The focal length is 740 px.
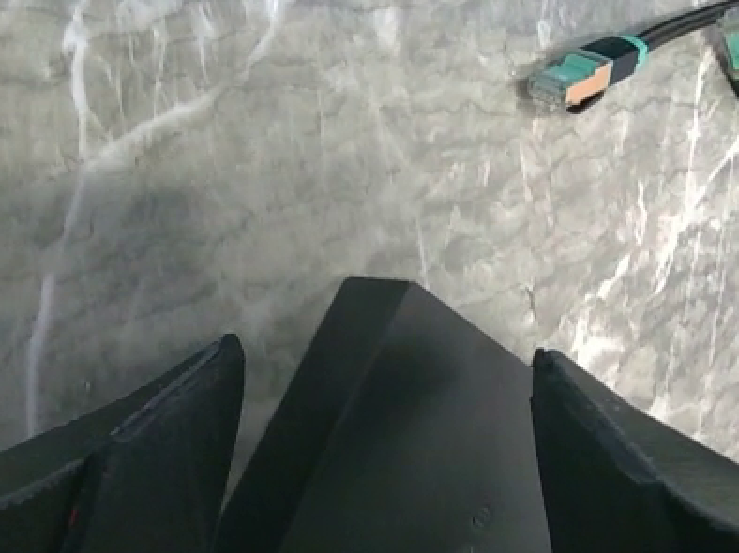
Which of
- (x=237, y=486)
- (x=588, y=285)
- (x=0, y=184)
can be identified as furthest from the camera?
(x=588, y=285)

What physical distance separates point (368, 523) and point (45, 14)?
0.111m

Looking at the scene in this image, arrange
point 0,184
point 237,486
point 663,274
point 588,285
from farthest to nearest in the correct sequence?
point 663,274, point 588,285, point 237,486, point 0,184

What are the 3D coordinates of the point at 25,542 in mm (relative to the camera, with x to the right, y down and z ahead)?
(-32, 25, 70)

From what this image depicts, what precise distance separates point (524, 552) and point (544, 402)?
0.172ft

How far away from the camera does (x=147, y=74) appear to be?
14.5 cm

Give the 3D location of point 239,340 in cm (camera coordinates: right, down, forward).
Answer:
(-2.6, 1.3, 15.2)

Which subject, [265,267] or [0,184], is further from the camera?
[265,267]

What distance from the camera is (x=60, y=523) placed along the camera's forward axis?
0.253 ft

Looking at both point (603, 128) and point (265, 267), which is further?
point (603, 128)

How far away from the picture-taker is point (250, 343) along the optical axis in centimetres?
15.8

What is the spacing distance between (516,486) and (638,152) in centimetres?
12.0

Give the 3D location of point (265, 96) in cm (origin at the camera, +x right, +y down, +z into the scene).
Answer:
(-2.2, -3.8, 15.8)

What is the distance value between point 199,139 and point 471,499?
9.4 cm

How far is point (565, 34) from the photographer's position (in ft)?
0.681

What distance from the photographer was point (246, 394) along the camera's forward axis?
158mm

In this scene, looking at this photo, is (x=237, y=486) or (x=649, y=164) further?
(x=649, y=164)

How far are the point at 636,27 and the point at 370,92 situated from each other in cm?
10.5

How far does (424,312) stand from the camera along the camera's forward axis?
15.1cm

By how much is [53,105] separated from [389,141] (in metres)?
0.074

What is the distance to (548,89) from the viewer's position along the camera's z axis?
19.8 cm

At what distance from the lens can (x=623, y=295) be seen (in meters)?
0.226

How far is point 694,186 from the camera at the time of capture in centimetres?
24.5
